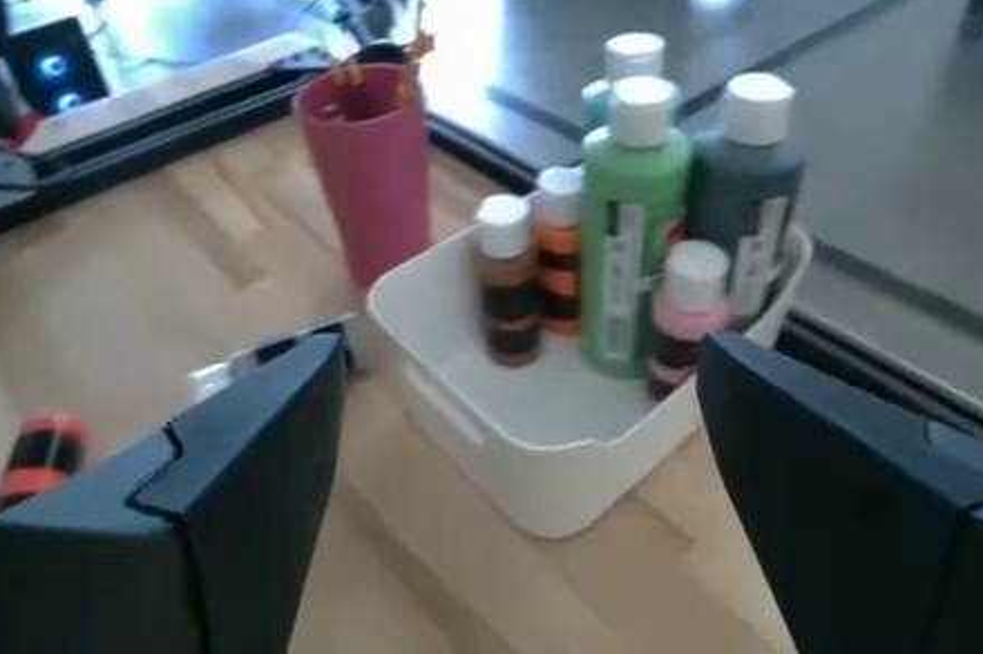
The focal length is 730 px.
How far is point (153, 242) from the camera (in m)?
0.550
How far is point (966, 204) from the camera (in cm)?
182.4
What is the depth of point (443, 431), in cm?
35.2
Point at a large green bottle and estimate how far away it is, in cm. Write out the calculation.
Location: (635, 150)
Edges: (581, 225), (680, 227)
Span in pixels = √((680 − 581)² + (227 − 225)²) = 99 px
Actual span ≈ 4.5 cm
Depth = focal length × actual span / span in pixels = 730 × 4.5 / 99 = 33.2 cm
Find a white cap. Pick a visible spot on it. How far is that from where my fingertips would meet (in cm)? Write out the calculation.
Where the fingertips would meet: pixel (540, 370), depth ≈ 10.9 cm
White cap: pixel (758, 97), depth ≈ 30.5 cm
Ahead = object depth − fingertip depth = 30.5 − 10.9 = 19.6 cm
Right of the fingertips ≈ 11.1 cm
Down from the fingertips ≈ -8.1 cm
Total distance = √(ahead² + right² + down²) = √(19.6² + 11.1² + (-8.1)²) = 23.9 cm
